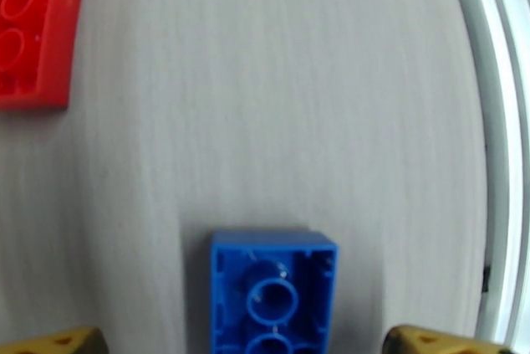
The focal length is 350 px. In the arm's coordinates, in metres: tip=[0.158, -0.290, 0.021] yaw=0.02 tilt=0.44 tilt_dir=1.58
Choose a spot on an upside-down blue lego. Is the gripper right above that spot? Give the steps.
Upside-down blue lego: pixel (273, 310)
Where the gripper would land: (245, 352)
Error right in the picture ≈ 0.007 m
Error up in the picture ≈ 0.015 m
Picture right, in the arm's axes = (cos(yaw), sin(yaw)) = (cos(0.02), sin(0.02)) = (1.000, 0.020)
Picture up, in the arm's axes = (-sin(yaw), cos(yaw)) = (-0.020, 1.000)
Move = error right × picture right + error up × picture up = 0.007 × (1.000, 0.020) + 0.015 × (-0.020, 1.000) = (0.007, 0.015) m
Target = tip + move = (0.158, -0.290) + (0.007, 0.015) = (0.165, -0.275) m
Length of the move = √(0.007² + 0.015²) = 0.017 m
Lined up (within 0.02 m)? 0.017 < 0.02, so yes
